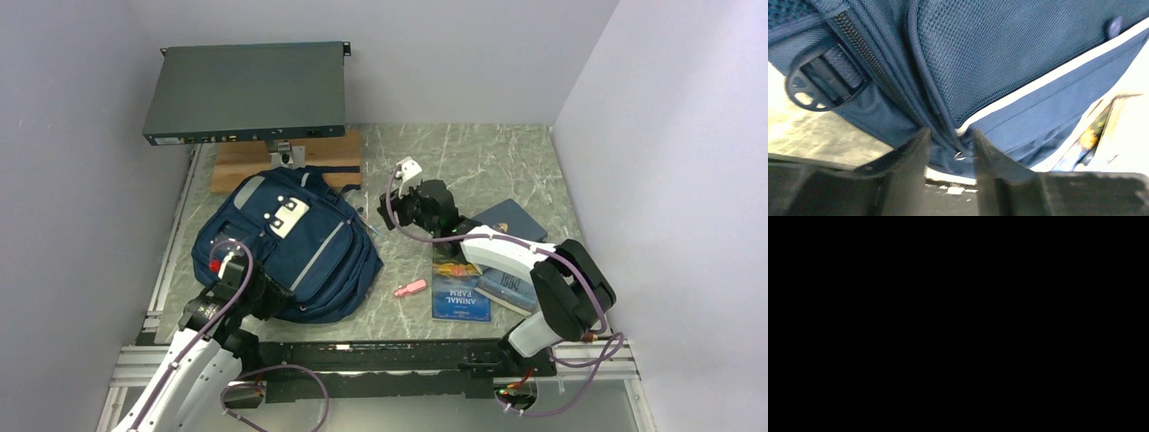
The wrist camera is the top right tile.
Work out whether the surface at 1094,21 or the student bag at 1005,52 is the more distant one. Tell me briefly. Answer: That's the surface at 1094,21.
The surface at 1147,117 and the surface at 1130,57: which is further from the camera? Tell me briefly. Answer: The farther one is the surface at 1147,117.
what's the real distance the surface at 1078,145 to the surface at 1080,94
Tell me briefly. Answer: Around 28.8 centimetres, point to point.
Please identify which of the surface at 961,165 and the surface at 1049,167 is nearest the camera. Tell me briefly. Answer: The surface at 961,165 is closer.
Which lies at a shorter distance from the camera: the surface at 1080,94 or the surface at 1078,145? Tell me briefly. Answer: The surface at 1080,94 is nearer.
